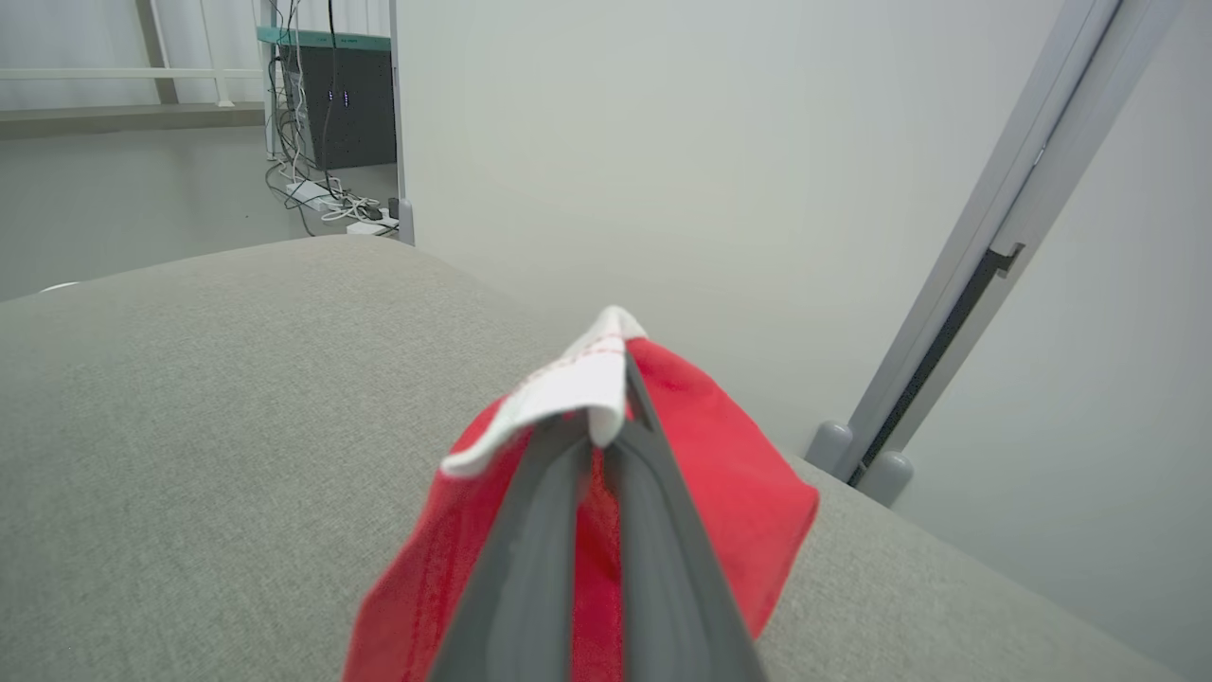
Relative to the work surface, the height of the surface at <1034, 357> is 4.1 centimetres.
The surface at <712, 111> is 18.8 centimetres above the work surface.
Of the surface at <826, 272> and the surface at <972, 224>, the surface at <972, 224> is higher.
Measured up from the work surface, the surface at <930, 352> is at 0.0 centimetres.
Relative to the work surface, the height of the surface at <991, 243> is 12.7 centimetres.
